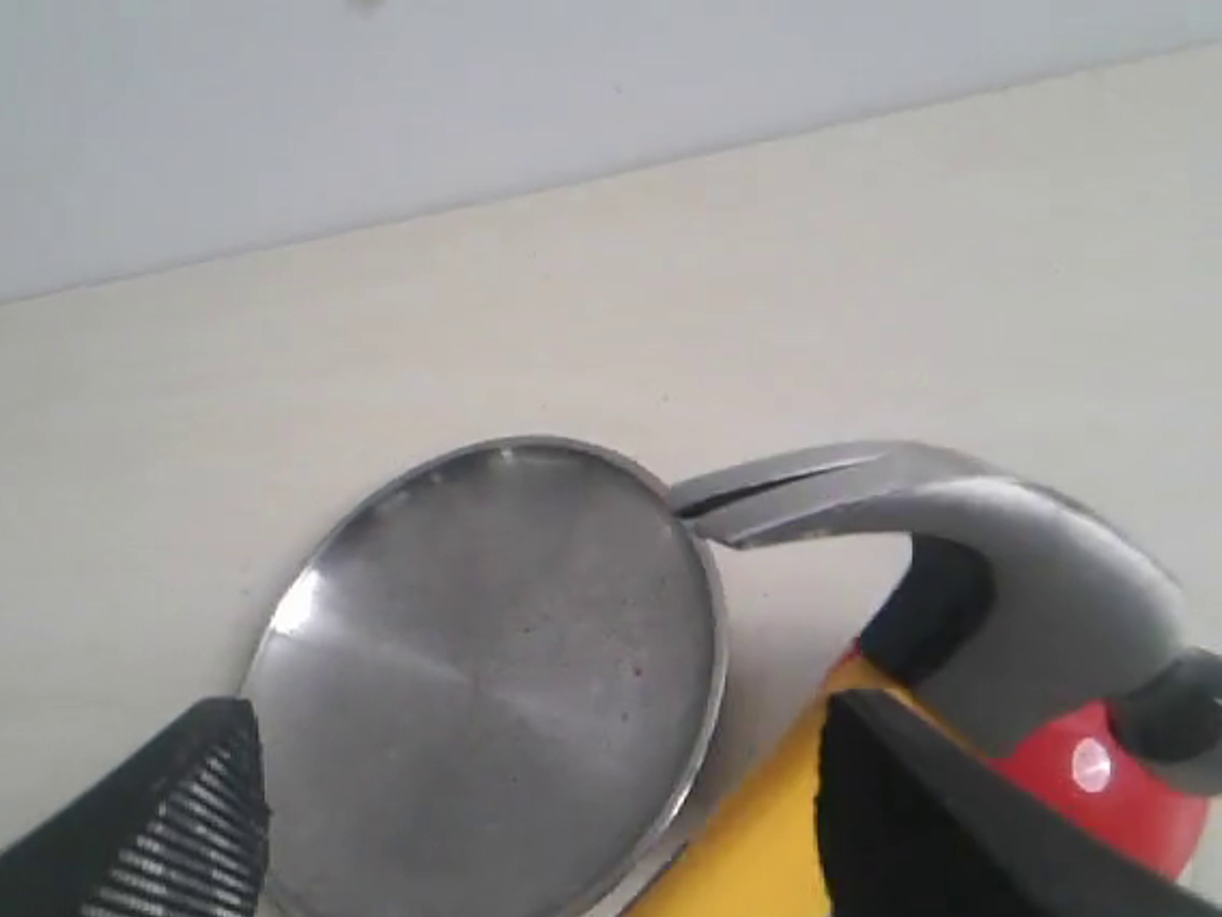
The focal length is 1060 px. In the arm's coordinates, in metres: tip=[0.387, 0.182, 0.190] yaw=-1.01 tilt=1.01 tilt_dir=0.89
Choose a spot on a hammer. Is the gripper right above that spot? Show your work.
Hammer: pixel (1022, 614)
Going straight down, the gripper lands at: (747, 906)
Gap right in the image ≈ 0.054 m
Gap up in the image ≈ 0.044 m
Image right, in the arm's axes = (cos(yaw), sin(yaw)) = (cos(-1.01), sin(-1.01)) = (0.532, -0.847)
Image up, in the arm's axes = (-sin(yaw), cos(yaw)) = (0.847, 0.532)
Move = gap right × image right + gap up × image up = 0.054 × (0.532, -0.847) + 0.044 × (0.847, 0.532) = (0.066, -0.022) m
New position = tip + move = (0.387, 0.182) + (0.066, -0.022) = (0.453, 0.160) m
Length of the move = √(0.066² + (-0.022)²) = 0.070 m
Lined up (within 0.02 m)? 0.070 ≥ 0.02, so no
